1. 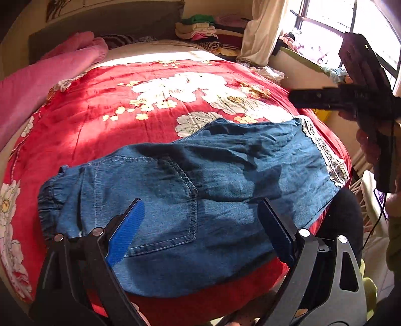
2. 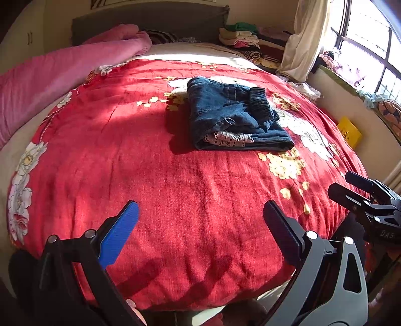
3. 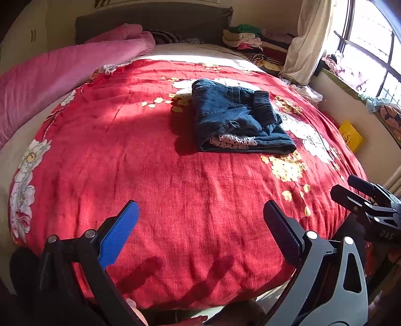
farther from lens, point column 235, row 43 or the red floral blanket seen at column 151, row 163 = Point column 235, row 43.
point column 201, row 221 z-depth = 166 mm.
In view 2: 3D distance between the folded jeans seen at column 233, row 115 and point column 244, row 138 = 42 mm.
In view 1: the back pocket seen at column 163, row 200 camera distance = 149 mm.
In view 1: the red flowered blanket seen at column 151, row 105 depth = 287 mm.
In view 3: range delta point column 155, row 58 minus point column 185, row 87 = 310 mm.
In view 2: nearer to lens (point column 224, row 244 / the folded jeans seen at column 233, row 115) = Point column 224, row 244.
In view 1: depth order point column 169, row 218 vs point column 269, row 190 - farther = Point column 269, row 190.
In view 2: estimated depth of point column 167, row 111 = 285 mm.
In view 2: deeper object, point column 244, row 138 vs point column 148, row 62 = Point column 148, row 62.
